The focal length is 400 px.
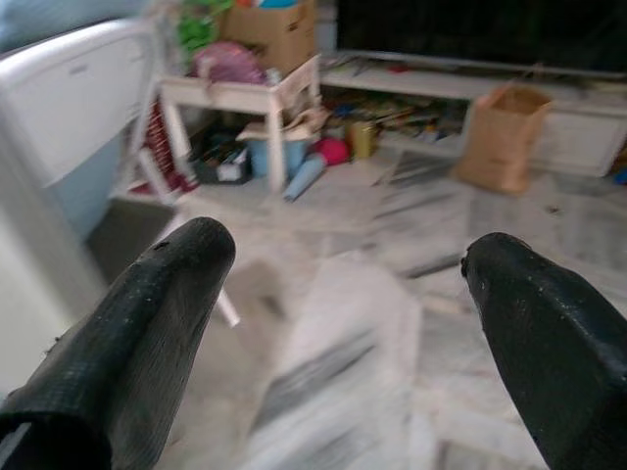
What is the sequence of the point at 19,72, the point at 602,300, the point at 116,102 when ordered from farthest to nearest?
the point at 116,102 > the point at 19,72 > the point at 602,300

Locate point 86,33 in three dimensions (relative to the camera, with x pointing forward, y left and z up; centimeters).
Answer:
(42.2, 24.1, 20.8)

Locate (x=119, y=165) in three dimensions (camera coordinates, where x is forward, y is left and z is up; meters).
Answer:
(0.724, 0.354, 0.116)

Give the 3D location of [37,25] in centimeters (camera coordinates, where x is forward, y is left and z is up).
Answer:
(42.7, 29.5, 21.8)

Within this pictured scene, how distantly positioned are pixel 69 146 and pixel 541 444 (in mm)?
529

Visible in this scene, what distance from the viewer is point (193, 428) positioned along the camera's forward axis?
839 millimetres

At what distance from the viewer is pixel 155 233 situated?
0.726m

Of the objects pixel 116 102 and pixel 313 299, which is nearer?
pixel 116 102

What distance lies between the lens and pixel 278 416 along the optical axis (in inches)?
33.64

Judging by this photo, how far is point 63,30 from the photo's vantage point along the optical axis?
0.438m

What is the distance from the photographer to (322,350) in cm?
97.6

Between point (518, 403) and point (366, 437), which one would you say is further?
point (366, 437)

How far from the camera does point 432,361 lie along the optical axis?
0.947 m

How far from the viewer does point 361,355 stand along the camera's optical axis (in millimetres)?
961

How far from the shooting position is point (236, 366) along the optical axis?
0.945 m

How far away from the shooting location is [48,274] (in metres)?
0.341

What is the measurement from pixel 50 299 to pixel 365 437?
2.249 feet

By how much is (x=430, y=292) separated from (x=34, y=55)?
1.014m

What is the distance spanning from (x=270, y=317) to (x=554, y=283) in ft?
3.361

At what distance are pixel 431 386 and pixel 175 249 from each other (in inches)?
36.97

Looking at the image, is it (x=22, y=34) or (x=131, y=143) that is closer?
(x=22, y=34)

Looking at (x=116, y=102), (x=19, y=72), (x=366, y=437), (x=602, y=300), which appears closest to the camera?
(x=602, y=300)

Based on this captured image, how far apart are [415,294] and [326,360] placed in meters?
0.330
